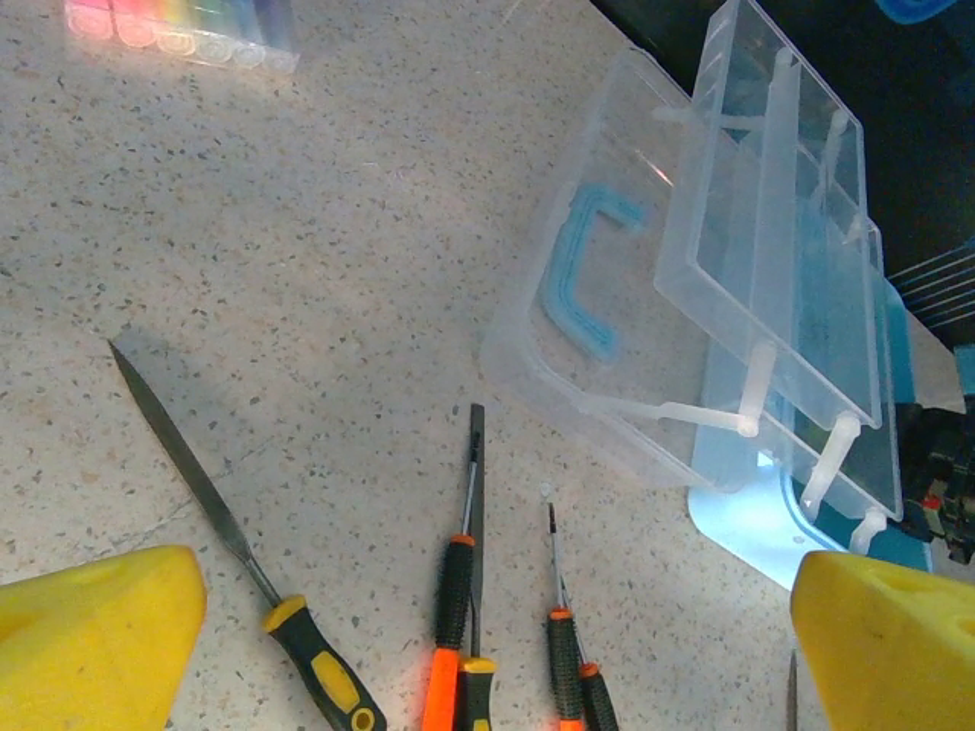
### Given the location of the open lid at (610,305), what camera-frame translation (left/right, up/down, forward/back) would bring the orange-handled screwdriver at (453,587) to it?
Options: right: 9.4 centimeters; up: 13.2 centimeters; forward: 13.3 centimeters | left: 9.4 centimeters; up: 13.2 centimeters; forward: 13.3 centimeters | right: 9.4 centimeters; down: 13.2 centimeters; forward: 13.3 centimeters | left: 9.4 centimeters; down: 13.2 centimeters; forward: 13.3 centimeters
right: 9.4 centimeters; up: 13.2 centimeters; forward: 13.3 centimeters

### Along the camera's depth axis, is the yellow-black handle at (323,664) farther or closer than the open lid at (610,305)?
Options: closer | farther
closer

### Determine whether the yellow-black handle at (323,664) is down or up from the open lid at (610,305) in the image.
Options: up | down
down

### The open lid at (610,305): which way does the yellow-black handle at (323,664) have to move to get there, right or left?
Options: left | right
right

